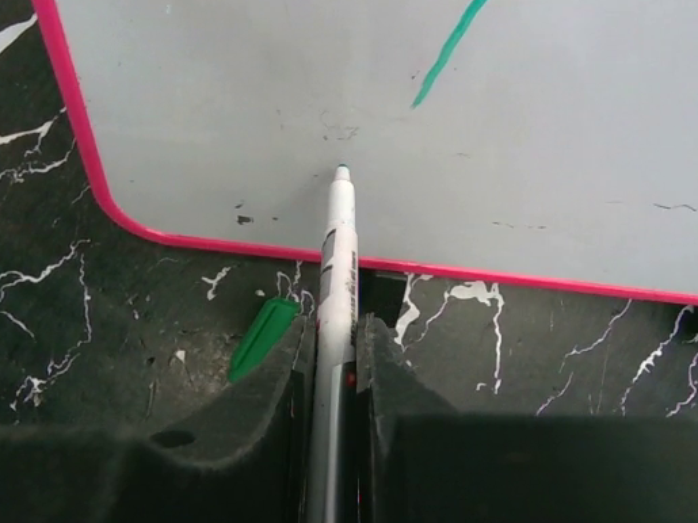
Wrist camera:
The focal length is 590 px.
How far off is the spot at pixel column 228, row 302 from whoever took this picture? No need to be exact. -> Estimated at 10 inches.
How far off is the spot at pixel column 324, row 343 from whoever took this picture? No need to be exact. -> Estimated at 5 inches.
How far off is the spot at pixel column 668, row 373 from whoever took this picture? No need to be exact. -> Estimated at 11 inches.
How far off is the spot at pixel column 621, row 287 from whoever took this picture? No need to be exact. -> Estimated at 9 inches.
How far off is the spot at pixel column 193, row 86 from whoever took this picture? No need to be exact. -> Estimated at 7 inches.
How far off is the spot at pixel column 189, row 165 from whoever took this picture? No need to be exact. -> Estimated at 8 inches.
